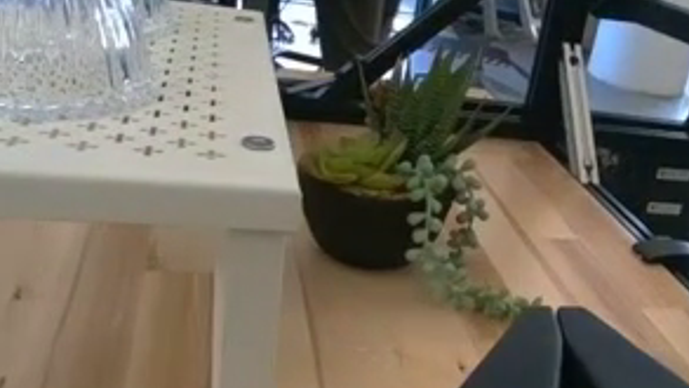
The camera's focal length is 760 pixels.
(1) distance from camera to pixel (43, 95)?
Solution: Pixel (43, 95) sits about 24.1 cm away.
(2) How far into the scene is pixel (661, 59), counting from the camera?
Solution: Close to 405.5 cm.
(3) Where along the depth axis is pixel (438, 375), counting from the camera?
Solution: Approximately 40.8 cm.
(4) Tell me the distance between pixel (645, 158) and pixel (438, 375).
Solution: The distance is about 53.6 cm.
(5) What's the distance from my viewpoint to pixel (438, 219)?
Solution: Around 47.3 cm.
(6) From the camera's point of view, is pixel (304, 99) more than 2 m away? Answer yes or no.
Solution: No
